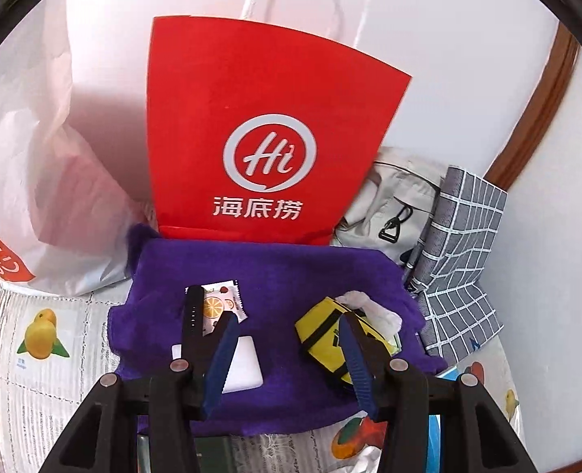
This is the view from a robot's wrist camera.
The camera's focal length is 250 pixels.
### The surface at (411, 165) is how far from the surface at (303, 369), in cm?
Somewhere around 28.4 centimetres.

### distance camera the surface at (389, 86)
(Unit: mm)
The surface at (389, 86) sits about 190 millimetres away.

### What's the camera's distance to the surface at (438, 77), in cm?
Approximately 29.4 centimetres.

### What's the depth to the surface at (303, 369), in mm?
The surface at (303, 369) sits about 243 millimetres away.

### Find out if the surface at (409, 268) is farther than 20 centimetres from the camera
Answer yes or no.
yes

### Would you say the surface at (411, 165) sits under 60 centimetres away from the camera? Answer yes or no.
yes

